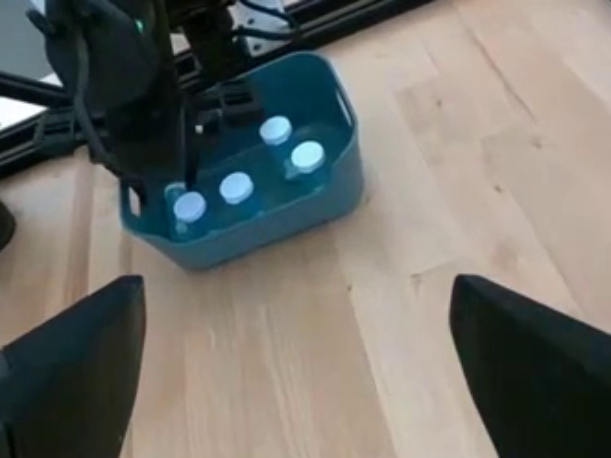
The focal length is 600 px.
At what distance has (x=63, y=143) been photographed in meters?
0.44

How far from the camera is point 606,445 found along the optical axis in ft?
0.24

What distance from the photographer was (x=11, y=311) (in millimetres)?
561

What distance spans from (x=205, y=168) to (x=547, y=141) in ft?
0.98

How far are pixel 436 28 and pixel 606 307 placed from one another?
32.9 centimetres

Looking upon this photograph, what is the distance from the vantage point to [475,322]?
101 mm

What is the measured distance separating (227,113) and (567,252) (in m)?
0.26

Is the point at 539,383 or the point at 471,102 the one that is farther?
the point at 471,102

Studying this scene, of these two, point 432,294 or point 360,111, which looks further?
point 360,111

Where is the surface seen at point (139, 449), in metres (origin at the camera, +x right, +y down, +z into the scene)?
(-0.123, 0.163, 0.438)

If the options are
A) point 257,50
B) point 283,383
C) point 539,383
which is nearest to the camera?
point 539,383

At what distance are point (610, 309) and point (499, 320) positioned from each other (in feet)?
1.15

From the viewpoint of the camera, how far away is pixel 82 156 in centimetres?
67.3

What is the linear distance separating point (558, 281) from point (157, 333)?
305 millimetres

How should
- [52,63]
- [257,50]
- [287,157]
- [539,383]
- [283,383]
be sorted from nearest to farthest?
[539,383] < [52,63] < [283,383] < [287,157] < [257,50]

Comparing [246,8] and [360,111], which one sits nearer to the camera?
[360,111]

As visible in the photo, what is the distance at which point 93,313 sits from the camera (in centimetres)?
8.5

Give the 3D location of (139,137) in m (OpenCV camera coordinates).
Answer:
(-0.116, -0.064, 0.404)

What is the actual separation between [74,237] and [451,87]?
39.7 cm

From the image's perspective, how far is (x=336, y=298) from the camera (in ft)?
1.52

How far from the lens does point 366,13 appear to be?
0.63 meters

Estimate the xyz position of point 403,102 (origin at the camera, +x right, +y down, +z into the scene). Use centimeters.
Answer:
(8.9, -11.8, 56.2)

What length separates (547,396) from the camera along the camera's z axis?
0.08 m
